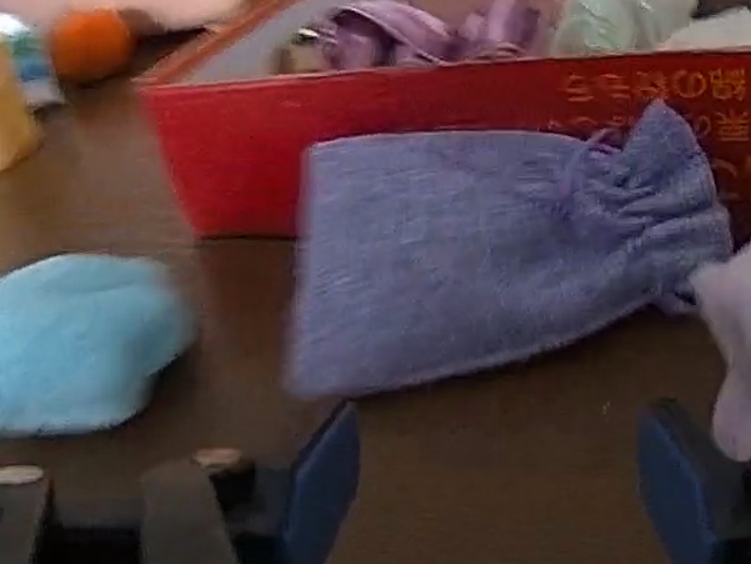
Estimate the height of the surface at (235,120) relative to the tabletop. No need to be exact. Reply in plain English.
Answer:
The surface at (235,120) is 56 mm above the tabletop.
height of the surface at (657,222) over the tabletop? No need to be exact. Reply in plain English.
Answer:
Relative to the tabletop, the height of the surface at (657,222) is 31 mm.
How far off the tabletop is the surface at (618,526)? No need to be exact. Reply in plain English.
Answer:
Measured up from the tabletop, the surface at (618,526) is at 0 mm.
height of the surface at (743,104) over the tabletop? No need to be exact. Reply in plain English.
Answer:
The surface at (743,104) is 54 mm above the tabletop.
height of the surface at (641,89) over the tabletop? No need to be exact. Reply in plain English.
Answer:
The surface at (641,89) is 60 mm above the tabletop.
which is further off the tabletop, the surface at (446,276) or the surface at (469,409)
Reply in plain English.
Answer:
Of the surface at (446,276) and the surface at (469,409), the surface at (446,276) is higher.
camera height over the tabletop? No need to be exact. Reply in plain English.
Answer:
The camera is 168 mm above the tabletop.
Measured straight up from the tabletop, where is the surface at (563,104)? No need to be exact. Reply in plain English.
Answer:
Relative to the tabletop, the height of the surface at (563,104) is 56 mm.
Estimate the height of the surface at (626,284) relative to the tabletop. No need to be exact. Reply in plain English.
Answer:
Measured up from the tabletop, the surface at (626,284) is at 19 mm.
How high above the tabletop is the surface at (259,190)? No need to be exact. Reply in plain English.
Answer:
Relative to the tabletop, the height of the surface at (259,190) is 23 mm.
